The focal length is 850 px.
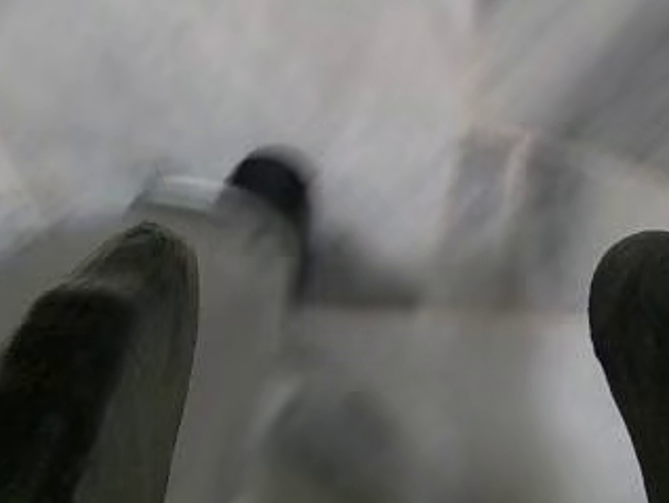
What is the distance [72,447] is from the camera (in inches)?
2.45

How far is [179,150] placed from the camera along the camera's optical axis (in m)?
0.634

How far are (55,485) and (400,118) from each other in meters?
0.592

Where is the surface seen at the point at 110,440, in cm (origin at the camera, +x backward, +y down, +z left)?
(-6.8, 1.5, 1.8)

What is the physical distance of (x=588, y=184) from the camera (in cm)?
64.5

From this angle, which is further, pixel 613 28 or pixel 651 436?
pixel 613 28

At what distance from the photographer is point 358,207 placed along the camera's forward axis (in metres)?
0.641

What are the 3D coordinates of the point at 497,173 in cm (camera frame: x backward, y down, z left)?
(-64.2, -5.8, -12.1)

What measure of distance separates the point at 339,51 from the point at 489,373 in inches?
10.48

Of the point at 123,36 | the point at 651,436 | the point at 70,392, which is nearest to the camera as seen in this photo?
the point at 70,392

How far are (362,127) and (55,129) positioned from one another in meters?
0.228

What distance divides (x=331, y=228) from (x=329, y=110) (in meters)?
0.088

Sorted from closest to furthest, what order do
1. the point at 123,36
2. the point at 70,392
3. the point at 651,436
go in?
the point at 70,392 < the point at 651,436 < the point at 123,36

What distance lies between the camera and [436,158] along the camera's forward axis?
640 mm

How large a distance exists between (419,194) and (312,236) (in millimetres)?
86

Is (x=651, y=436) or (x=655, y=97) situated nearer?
(x=651, y=436)

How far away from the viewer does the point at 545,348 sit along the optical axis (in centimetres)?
65.6

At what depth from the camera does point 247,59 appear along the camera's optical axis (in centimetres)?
63.0

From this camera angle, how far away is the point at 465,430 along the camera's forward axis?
662 millimetres

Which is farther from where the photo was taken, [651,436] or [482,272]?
[482,272]

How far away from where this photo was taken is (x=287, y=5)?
0.628 m

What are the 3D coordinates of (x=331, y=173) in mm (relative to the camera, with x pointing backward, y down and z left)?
(-638, -58, 3)

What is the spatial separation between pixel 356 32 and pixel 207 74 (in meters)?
0.115
